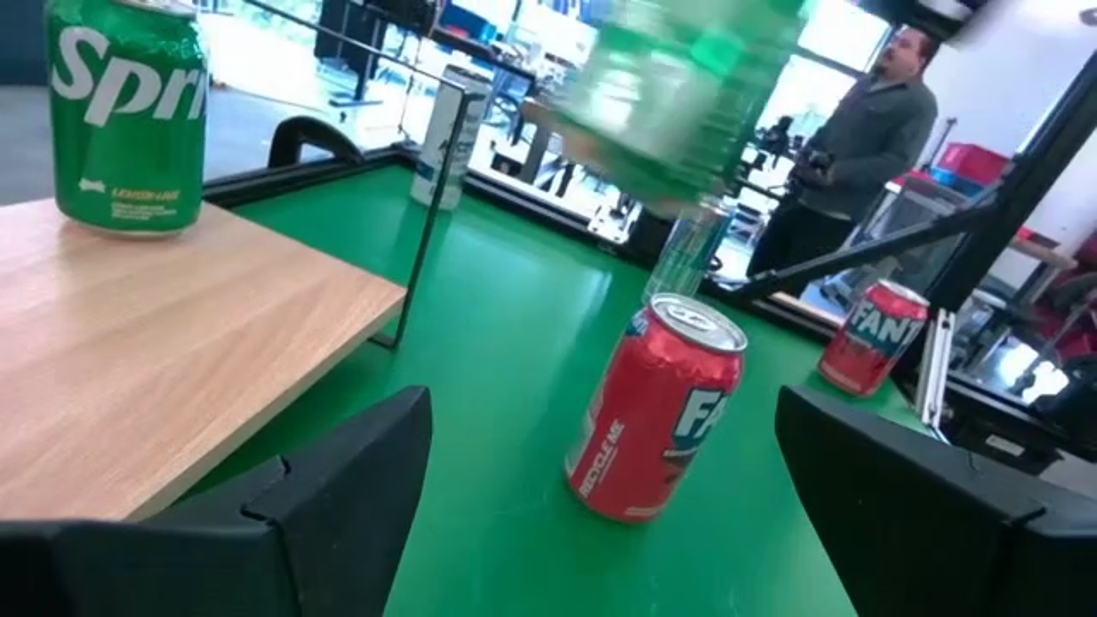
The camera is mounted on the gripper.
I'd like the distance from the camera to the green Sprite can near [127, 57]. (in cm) 26.2 centimeters
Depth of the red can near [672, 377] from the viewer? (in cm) 27.9 centimeters
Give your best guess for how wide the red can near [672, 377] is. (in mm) 61 millimeters
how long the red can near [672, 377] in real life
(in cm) 13.2 centimeters
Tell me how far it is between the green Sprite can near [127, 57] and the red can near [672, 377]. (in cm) 30.5 centimeters
